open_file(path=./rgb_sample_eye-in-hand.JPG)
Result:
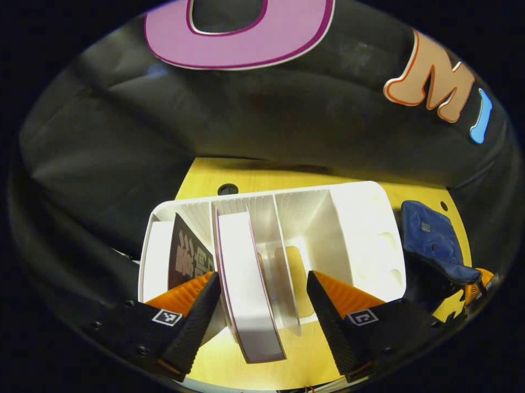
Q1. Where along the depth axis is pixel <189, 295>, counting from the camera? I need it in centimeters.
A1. 9.3 centimeters

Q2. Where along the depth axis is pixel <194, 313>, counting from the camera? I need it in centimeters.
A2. 7.4 centimeters

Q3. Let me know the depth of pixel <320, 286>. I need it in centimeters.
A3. 11.1 centimeters

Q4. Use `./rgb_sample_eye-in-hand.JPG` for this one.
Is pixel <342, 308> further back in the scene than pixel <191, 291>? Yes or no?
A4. no

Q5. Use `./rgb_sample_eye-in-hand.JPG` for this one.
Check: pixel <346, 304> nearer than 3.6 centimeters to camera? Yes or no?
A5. no

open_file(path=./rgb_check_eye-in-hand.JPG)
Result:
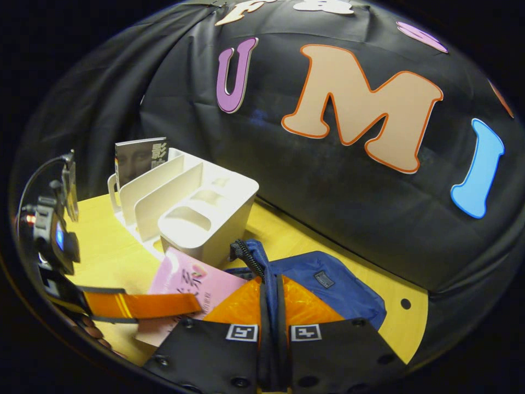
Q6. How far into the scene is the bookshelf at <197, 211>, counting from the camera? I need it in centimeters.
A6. 31.7 centimeters

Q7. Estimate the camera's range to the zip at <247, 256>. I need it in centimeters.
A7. 14.8 centimeters

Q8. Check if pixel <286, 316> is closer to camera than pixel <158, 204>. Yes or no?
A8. yes

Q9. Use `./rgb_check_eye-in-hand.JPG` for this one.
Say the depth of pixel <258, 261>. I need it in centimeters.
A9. 14.4 centimeters

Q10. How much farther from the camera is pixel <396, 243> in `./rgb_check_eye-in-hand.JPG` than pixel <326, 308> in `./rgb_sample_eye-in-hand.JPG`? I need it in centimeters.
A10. 30.9 centimeters

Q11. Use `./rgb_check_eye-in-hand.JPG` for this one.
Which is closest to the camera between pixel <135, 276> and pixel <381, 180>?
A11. pixel <135, 276>

